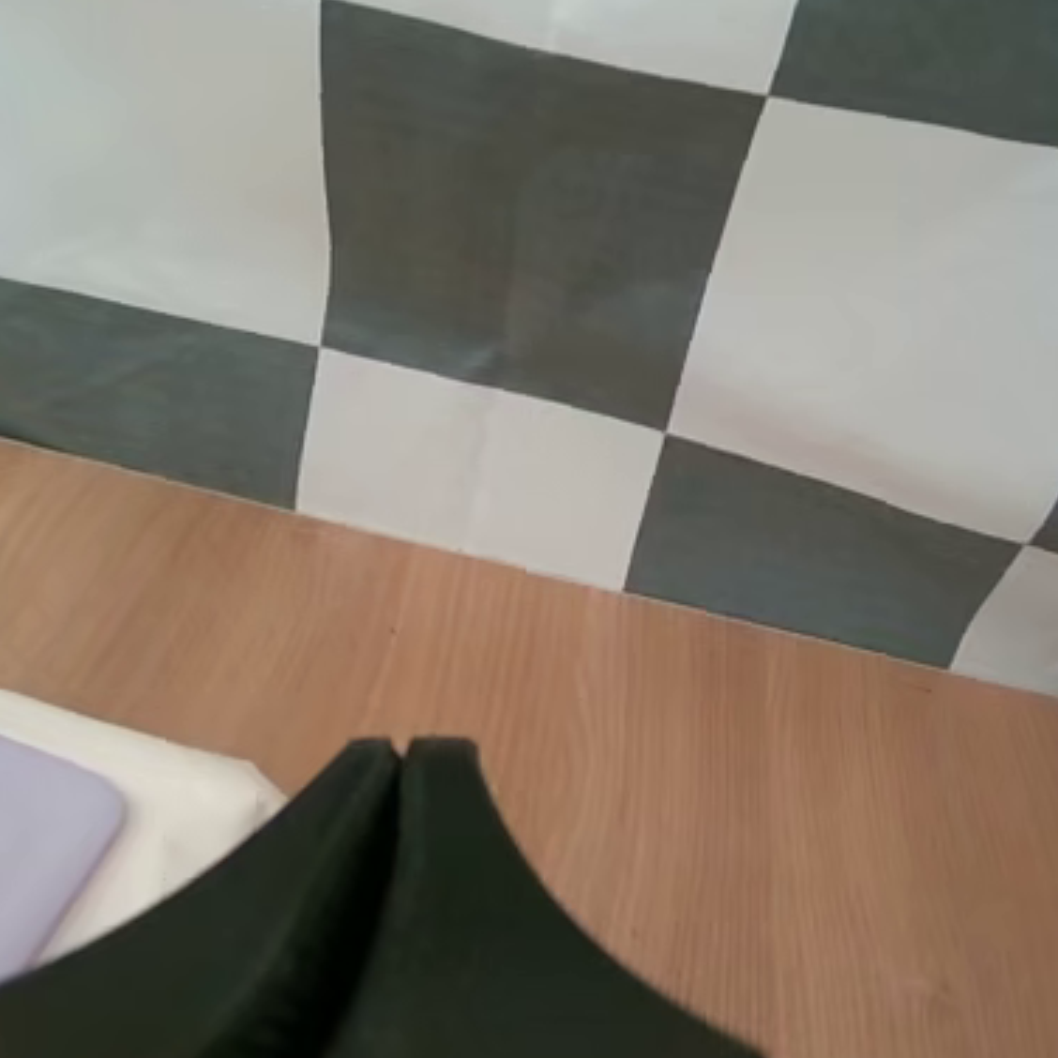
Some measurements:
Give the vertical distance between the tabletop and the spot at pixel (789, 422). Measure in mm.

105

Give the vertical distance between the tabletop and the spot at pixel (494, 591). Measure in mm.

0

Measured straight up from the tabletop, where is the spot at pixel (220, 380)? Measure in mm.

53

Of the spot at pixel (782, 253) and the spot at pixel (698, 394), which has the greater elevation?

spot at pixel (782, 253)

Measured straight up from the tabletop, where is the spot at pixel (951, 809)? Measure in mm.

0

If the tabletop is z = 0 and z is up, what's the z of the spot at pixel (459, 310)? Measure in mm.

112

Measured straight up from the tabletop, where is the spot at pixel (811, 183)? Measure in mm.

204

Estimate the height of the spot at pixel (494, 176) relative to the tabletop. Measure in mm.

177

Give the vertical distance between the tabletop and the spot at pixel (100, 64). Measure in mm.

180

